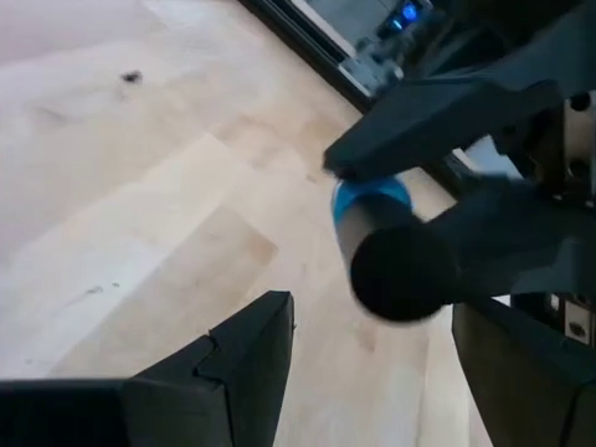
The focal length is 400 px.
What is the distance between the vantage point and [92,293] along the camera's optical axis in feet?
0.63

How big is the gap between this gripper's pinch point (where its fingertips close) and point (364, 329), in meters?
0.18

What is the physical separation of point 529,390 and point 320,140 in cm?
34.8

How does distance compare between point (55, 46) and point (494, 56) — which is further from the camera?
point (55, 46)

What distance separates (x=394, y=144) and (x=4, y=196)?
0.640ft

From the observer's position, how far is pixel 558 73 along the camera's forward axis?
0.08 m

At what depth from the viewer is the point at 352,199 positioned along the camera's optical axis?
8.3cm

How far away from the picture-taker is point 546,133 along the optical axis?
0.11 meters

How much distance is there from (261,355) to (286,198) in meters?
0.24

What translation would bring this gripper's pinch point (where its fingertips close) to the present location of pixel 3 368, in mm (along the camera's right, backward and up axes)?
(-130, -51, -34)

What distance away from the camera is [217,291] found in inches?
9.06

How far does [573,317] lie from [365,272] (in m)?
0.08

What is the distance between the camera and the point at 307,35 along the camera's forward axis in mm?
488

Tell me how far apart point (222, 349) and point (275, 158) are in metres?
0.28

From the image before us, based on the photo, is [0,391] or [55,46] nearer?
[0,391]

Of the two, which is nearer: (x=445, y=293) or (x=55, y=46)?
(x=445, y=293)

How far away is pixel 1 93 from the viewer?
0.759ft

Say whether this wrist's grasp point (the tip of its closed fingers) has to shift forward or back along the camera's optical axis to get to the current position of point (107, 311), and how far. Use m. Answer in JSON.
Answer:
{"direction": "forward", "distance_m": 0.084}

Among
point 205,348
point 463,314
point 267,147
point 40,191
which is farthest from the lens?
point 267,147

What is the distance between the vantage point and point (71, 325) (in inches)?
7.09

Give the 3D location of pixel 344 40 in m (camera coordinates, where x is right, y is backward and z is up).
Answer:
(0.067, -0.572, 0.262)

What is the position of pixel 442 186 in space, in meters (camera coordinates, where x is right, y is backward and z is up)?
(0.185, -0.499, 0.047)

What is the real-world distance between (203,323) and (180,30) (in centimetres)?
28.0

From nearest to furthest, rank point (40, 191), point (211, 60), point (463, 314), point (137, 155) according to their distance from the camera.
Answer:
point (463, 314) < point (40, 191) < point (137, 155) < point (211, 60)

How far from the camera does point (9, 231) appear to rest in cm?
19.0

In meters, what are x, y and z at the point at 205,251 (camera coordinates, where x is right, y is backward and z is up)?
(-0.054, -0.242, -0.017)

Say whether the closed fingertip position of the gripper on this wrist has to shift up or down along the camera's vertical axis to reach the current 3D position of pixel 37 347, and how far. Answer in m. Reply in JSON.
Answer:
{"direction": "down", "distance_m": 0.029}
